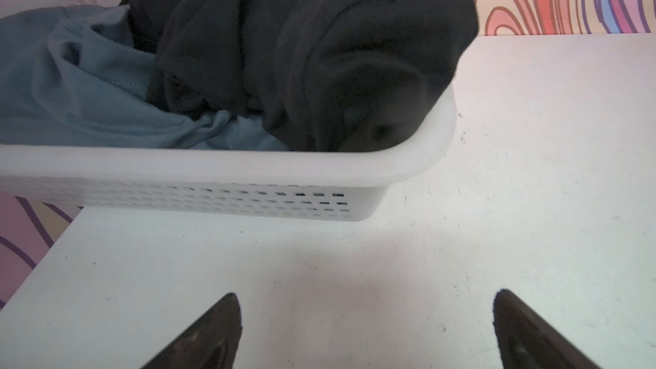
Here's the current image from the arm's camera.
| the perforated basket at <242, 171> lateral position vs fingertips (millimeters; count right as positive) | -44 |
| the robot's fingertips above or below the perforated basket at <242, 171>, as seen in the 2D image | below |
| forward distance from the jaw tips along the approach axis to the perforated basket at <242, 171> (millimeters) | 22 |
